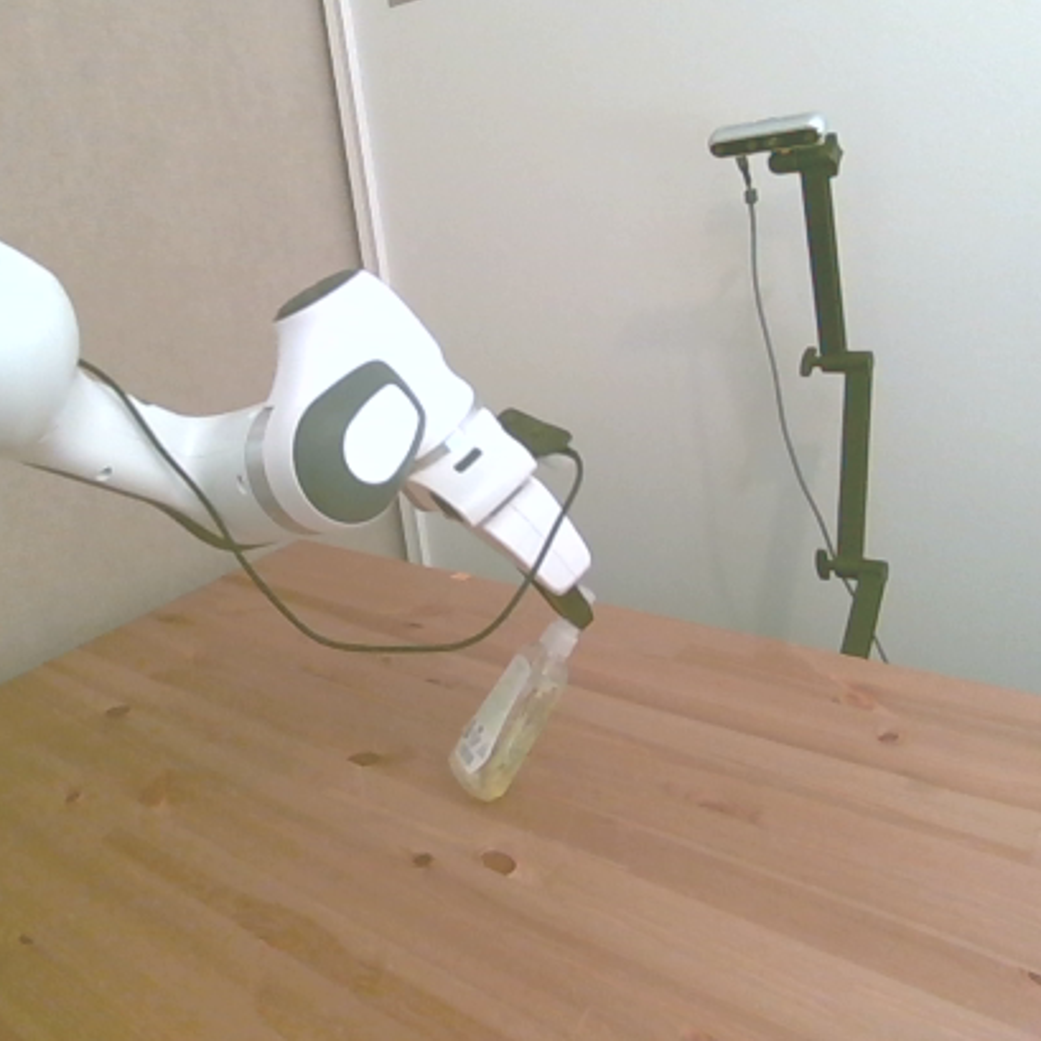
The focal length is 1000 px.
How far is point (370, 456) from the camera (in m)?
0.621
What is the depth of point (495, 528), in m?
0.674
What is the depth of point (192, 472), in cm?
67.7
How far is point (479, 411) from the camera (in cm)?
71.2
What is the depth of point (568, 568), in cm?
68.5
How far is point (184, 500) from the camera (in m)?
0.678
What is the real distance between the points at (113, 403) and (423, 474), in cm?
21.2
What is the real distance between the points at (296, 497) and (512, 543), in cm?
15.1
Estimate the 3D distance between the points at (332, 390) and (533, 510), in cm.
15.9
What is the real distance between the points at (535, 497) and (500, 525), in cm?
3.1
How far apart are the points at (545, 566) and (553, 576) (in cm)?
0.9
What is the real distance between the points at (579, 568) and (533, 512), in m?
0.053
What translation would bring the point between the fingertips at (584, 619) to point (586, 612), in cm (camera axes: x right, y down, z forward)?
0.0, -0.8, -1.2
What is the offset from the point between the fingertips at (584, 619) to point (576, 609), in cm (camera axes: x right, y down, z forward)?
-0.9, -1.2, -1.9
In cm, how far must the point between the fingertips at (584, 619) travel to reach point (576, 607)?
2.6
